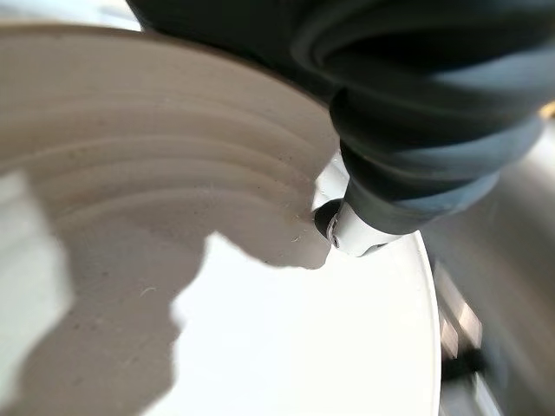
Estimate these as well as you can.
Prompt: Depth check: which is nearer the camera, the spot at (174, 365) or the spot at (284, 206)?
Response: That would be the spot at (174, 365).

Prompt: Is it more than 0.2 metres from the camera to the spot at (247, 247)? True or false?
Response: False

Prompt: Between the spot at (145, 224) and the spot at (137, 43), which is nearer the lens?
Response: The spot at (137, 43) is closer to the camera.

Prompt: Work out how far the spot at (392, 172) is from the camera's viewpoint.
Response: Its depth is about 0.069 metres.

